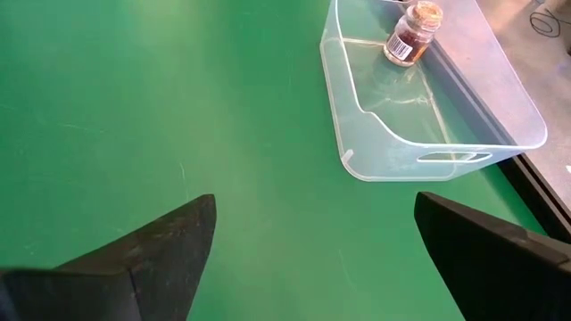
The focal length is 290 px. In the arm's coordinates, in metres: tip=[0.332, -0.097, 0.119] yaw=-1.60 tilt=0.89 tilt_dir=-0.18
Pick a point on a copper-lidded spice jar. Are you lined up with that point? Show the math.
Copper-lidded spice jar: pixel (409, 40)
Going straight down, the gripper lands at: (270, 263)
Gap right in the image ≈ 0.134 m
Gap up in the image ≈ 0.219 m
Image right, in the arm's axes = (cos(yaw), sin(yaw)) = (cos(-1.60), sin(-1.60)) = (-0.029, -1.000)
Image up, in the arm's axes = (-sin(yaw), cos(yaw)) = (1.000, -0.029)
Move = gap right * image right + gap up * image up = 0.134 * (-0.029, -1.000) + 0.219 * (1.000, -0.029) = (0.215, -0.140) m
New position = tip + move = (0.332, -0.097) + (0.215, -0.140) = (0.547, -0.237) m
Distance to move = sqrt(0.215^2 + (-0.140)^2) = 0.257 m
Lined up (within 0.02 m)? 0.257 >= 0.02, so no
